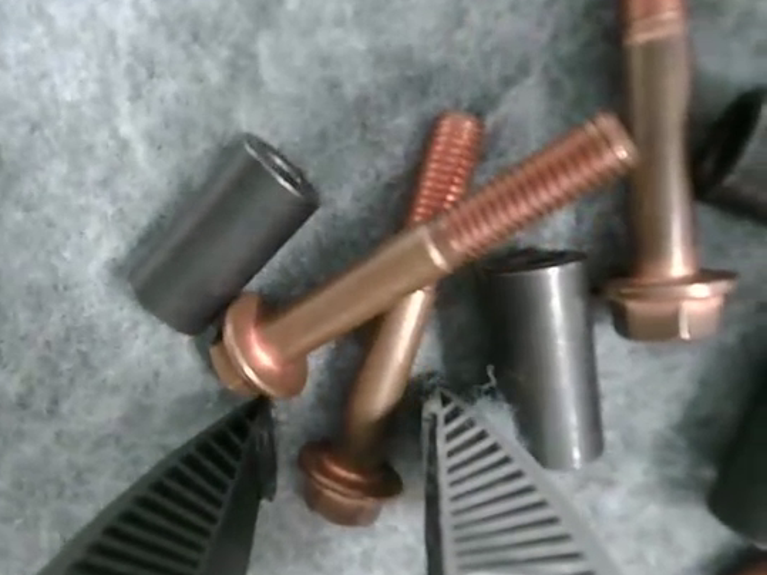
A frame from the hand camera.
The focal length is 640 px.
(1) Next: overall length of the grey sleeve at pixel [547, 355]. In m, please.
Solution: Best guess, 0.036 m.
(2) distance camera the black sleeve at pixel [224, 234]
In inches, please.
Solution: Estimated at 4.2 in.
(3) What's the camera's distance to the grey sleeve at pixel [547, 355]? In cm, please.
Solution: Somewhere near 9.7 cm.
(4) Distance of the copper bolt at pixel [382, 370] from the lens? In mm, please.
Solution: The depth is 110 mm.
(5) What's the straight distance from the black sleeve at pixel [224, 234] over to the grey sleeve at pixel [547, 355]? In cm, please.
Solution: It's about 5.5 cm.
